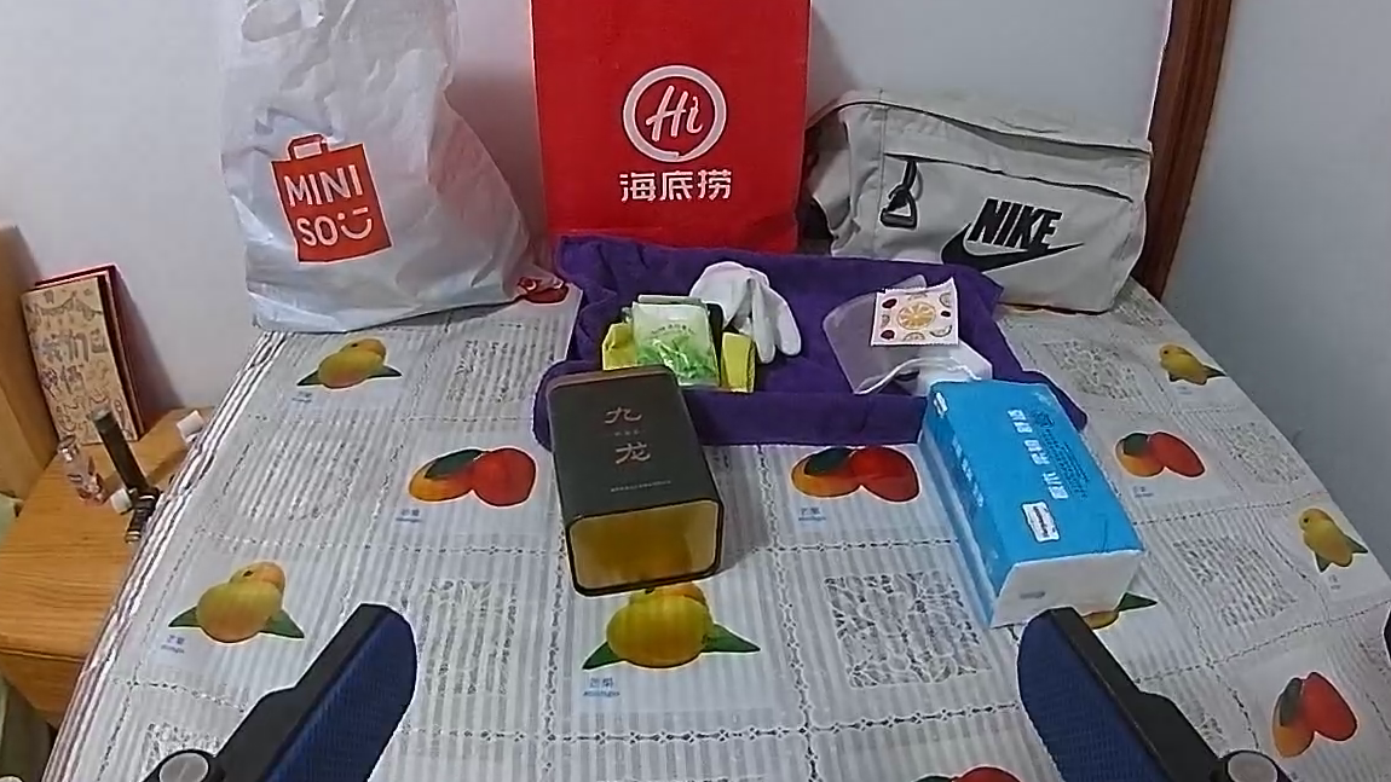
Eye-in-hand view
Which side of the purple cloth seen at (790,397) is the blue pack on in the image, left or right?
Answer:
right
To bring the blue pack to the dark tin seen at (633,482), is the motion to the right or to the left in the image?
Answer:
left
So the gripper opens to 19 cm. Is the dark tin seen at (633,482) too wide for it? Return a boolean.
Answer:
false
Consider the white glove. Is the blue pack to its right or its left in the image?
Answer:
right
